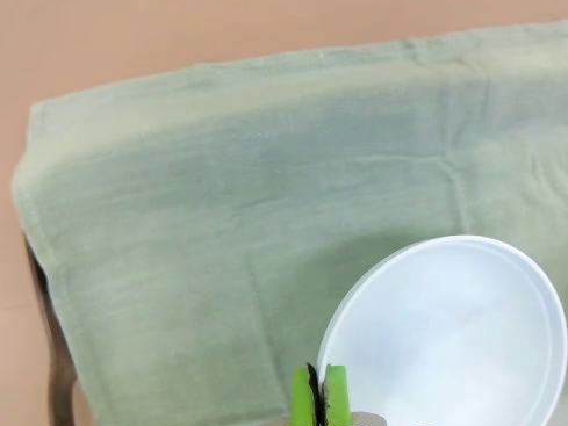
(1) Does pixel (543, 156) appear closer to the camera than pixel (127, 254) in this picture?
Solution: no
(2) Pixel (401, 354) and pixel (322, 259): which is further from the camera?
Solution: pixel (322, 259)
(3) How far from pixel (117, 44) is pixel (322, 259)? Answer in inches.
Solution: 5.9 inches
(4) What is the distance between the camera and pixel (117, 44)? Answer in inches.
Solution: 7.6 inches
